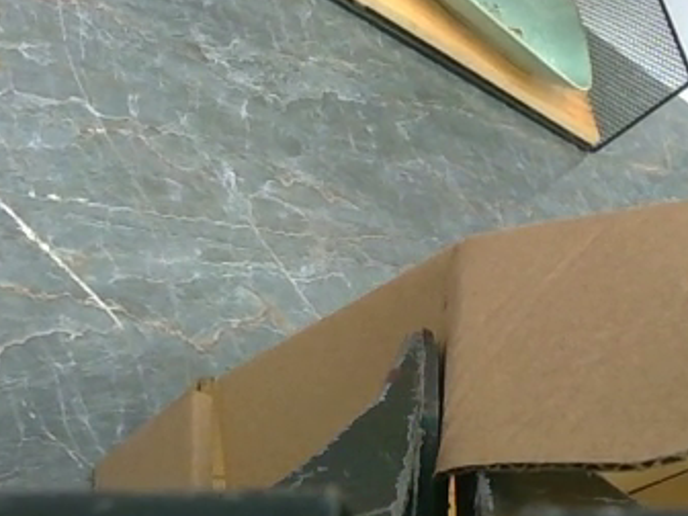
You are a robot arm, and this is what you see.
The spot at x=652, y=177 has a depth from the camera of 65 cm.
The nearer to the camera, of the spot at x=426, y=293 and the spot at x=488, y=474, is the spot at x=488, y=474.
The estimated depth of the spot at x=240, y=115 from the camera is 36 cm.
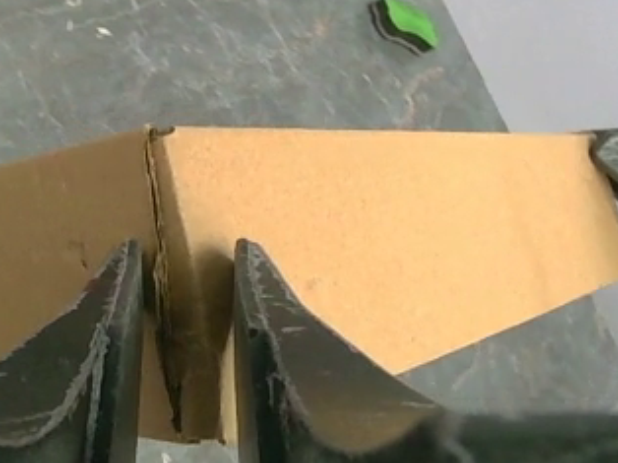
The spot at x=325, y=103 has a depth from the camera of 57 cm.
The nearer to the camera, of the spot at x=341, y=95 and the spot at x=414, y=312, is the spot at x=414, y=312.
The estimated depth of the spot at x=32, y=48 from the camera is 38 cm.
